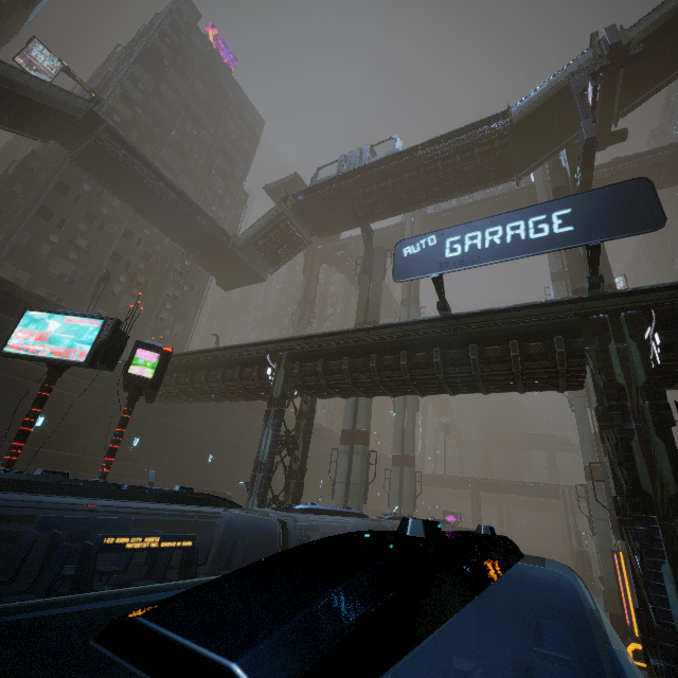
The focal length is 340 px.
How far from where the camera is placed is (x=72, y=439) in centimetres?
2003

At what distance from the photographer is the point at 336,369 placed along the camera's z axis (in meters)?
15.4

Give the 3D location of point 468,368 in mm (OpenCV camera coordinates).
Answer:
(4827, 1084, 12609)

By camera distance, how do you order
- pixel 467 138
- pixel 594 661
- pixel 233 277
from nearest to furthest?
pixel 594 661
pixel 467 138
pixel 233 277

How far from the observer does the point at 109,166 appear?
26.1 m

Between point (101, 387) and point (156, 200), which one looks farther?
point (156, 200)

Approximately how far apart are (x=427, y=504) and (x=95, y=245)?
77336 mm

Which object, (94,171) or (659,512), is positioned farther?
(94,171)

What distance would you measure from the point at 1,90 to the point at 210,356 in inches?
783

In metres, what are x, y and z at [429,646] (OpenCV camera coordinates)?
(0.92, 3.14, 3.46)

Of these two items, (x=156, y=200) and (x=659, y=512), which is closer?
(x=659, y=512)

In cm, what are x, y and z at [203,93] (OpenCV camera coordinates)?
(-1870, -3396, 4694)

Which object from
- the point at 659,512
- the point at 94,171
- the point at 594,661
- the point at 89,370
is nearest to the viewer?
the point at 594,661

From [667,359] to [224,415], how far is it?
28.5 meters

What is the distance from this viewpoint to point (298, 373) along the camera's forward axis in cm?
1616

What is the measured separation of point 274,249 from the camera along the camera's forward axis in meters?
32.9

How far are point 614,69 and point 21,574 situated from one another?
33015 mm

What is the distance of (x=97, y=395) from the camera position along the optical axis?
21250 mm

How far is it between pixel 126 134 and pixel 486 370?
41.9 m

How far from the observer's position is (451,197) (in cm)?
2820

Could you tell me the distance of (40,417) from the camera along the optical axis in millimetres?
18781

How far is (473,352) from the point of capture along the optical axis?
12.4 metres

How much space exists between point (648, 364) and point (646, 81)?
82.2ft
